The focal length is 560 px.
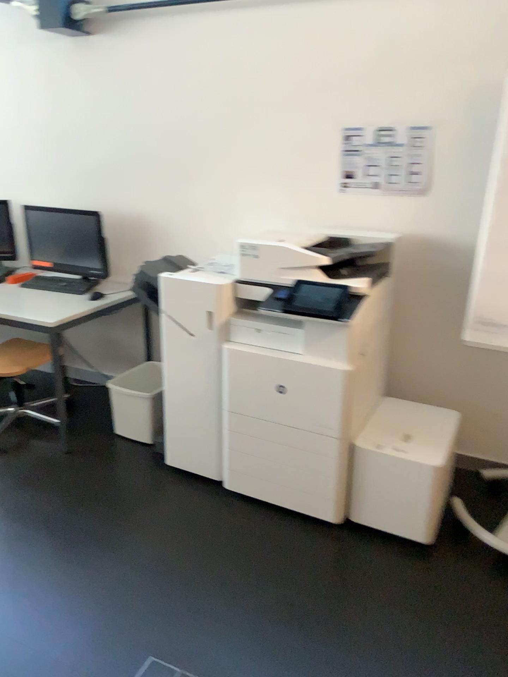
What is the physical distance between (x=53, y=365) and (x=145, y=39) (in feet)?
6.05

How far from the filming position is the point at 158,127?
3.11 metres

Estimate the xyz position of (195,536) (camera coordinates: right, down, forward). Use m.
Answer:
(-0.24, 0.87, 2.36)

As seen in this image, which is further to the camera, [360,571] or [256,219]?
[256,219]

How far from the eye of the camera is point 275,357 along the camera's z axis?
2.28 metres

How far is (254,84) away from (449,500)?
2.18 meters

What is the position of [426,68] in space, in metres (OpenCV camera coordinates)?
(0.75, -1.13, 2.42)

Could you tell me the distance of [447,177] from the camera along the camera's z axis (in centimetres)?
251

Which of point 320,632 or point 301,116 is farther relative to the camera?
point 301,116

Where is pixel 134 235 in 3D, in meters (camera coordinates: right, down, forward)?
(-0.71, -0.58, 3.40)

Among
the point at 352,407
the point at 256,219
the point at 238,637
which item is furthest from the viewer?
the point at 256,219

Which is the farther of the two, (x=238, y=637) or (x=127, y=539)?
(x=127, y=539)

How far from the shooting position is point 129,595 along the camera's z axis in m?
2.05

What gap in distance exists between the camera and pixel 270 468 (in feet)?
8.10

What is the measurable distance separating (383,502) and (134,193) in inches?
86.7

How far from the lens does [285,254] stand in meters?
2.33

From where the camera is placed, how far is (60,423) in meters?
2.93

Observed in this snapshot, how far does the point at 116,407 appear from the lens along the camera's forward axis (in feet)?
11.1

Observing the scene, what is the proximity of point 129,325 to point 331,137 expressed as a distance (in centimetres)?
173

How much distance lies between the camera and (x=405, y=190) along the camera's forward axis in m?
2.61

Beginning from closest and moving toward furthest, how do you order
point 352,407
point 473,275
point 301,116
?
1. point 352,407
2. point 473,275
3. point 301,116

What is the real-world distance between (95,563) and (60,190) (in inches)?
92.6

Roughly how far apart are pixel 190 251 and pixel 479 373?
1676 mm
